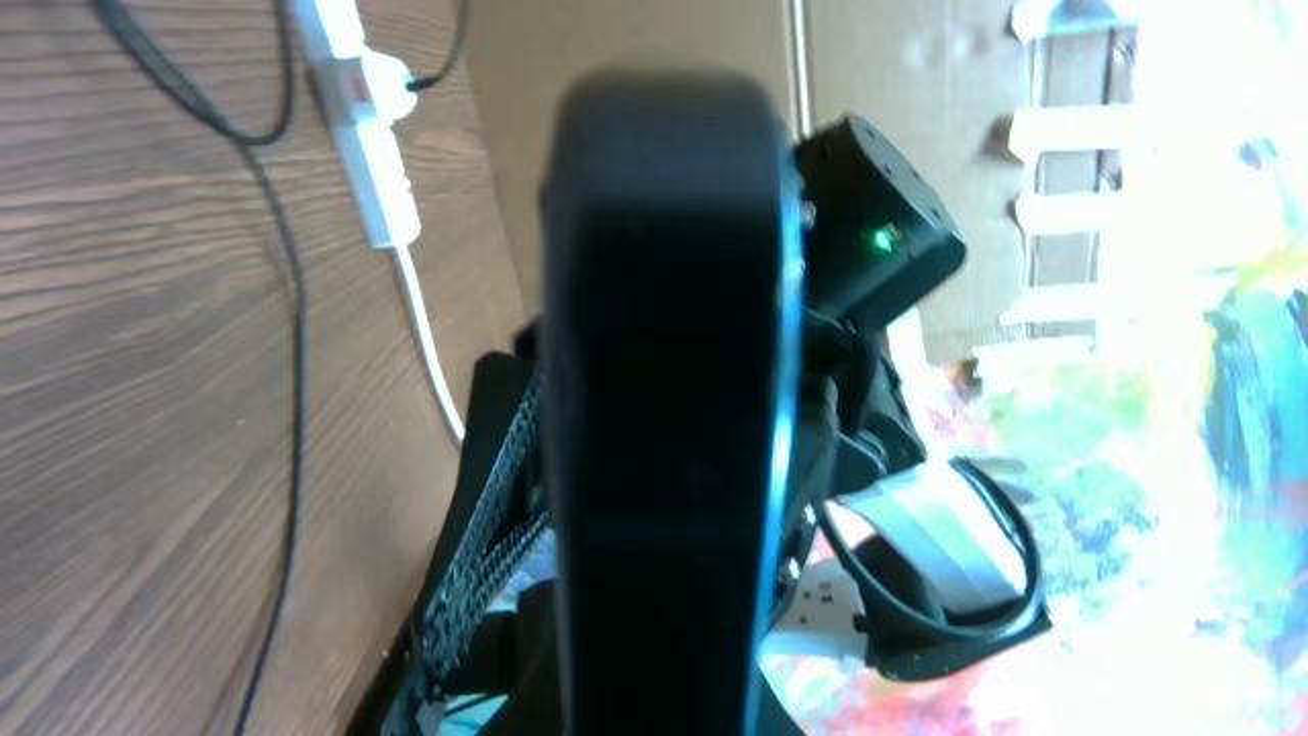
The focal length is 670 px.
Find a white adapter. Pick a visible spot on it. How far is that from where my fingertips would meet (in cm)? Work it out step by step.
Where the fingertips would meet: at (648, 605), depth ~ 9.5 cm
White adapter: at (360, 78), depth ~ 50.7 cm
Ahead = object depth - fingertip depth = 50.7 - 9.5 = 41.2 cm
Right of the fingertips ~ -22.5 cm
Down from the fingertips ~ -25.8 cm
Straight-line distance = sqrt(ahead**2 + right**2 + down**2) = sqrt(41.2**2 + (-22.5)**2 + (-25.8)**2) = 53.6 cm
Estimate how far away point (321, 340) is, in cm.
48.4
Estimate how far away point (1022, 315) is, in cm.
102.9
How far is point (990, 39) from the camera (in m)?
0.874
